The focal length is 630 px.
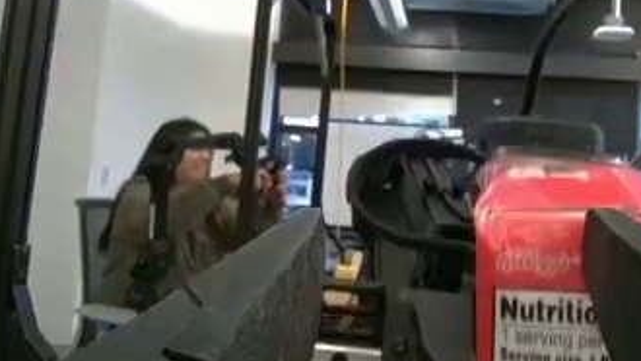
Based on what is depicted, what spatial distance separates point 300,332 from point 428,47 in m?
3.989

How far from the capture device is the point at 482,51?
12.669 ft

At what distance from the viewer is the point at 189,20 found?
4.076 metres

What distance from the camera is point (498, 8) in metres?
3.814

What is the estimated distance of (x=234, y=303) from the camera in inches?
2.90

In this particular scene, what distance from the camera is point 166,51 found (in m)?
4.043

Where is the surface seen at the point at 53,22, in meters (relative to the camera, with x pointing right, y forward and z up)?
(-0.238, 0.596, 0.145)

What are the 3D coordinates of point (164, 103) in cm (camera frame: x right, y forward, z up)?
(-93.7, 399.4, 47.9)

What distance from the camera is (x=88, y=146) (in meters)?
3.665

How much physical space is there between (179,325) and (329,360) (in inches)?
6.85

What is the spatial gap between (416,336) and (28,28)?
504 mm

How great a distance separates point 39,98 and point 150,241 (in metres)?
1.322

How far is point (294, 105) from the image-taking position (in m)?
3.735

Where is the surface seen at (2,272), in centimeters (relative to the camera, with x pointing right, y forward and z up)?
(-26.8, 58.7, -7.7)

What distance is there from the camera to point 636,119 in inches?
141.43

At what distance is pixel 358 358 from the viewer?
0.767 feet

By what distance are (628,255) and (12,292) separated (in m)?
0.598

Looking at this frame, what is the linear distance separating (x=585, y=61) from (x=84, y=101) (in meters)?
2.952
